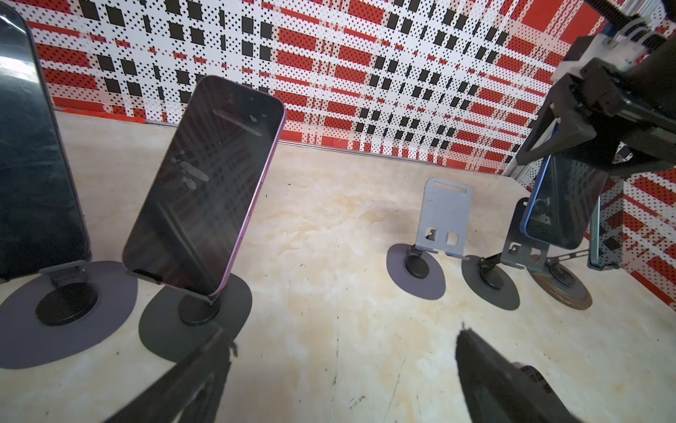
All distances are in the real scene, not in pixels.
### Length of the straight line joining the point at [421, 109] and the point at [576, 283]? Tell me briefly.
Straight line: 17.0 in.

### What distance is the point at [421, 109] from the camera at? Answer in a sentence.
The point at [421, 109] sits about 22.8 in away.

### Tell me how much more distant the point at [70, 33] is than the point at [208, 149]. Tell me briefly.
Estimated 7.5 in.

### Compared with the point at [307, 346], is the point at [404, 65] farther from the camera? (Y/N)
Y.

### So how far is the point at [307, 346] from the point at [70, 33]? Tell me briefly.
Close to 21.8 in.

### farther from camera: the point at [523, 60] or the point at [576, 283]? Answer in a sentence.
The more distant is the point at [523, 60].

